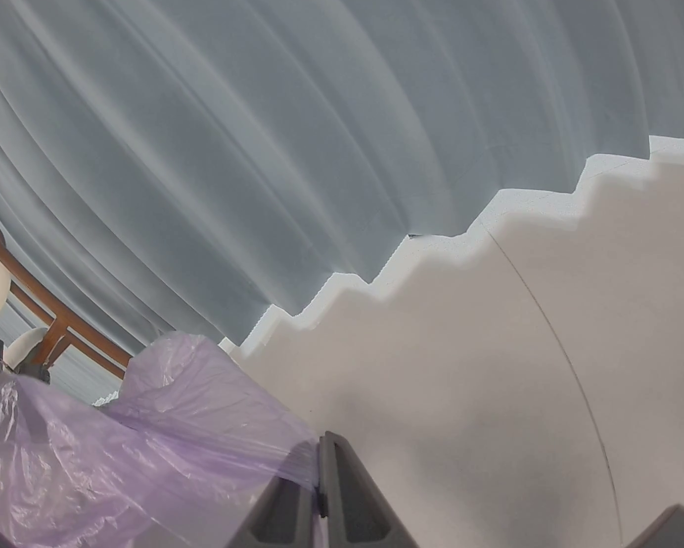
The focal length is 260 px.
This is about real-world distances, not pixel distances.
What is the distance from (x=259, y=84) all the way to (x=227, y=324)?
1.641 ft

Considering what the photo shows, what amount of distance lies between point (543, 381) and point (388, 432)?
0.581 ft

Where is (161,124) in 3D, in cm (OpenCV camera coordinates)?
(-30.2, -26.9, 35.7)

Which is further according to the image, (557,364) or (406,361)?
(406,361)

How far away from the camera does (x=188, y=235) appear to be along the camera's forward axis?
1.723 ft

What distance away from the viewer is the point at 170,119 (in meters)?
0.362

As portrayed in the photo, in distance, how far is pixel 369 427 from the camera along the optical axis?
0.925 feet

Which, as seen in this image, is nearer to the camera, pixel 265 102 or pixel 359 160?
pixel 265 102

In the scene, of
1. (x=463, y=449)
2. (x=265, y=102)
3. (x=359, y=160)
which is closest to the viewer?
(x=463, y=449)

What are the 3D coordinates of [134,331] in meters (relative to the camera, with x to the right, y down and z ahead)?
(-0.724, 0.178, 0.715)

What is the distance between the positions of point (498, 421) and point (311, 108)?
17.92 inches

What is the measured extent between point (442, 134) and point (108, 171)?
2.087 feet

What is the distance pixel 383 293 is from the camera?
1.522 feet

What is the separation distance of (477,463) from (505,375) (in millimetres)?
96

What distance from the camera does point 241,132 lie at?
407mm

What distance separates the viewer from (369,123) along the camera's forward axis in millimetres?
396

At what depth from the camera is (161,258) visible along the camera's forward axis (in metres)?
0.491

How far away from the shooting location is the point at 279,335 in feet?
1.882

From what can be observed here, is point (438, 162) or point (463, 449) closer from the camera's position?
point (463, 449)

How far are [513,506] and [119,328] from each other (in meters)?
1.080

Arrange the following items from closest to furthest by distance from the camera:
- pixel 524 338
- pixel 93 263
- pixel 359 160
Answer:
pixel 524 338 → pixel 359 160 → pixel 93 263

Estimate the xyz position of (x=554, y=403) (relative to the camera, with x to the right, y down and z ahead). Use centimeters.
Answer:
(20.1, 11.1, 18.0)

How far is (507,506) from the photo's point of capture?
13.8 cm
